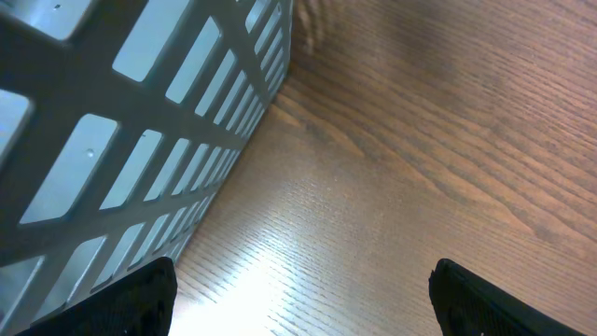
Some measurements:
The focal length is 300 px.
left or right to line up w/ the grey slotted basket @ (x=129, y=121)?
Left.
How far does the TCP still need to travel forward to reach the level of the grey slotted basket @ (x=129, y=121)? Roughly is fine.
1 cm.
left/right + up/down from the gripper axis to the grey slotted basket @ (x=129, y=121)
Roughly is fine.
5 cm to the left and 5 cm up.
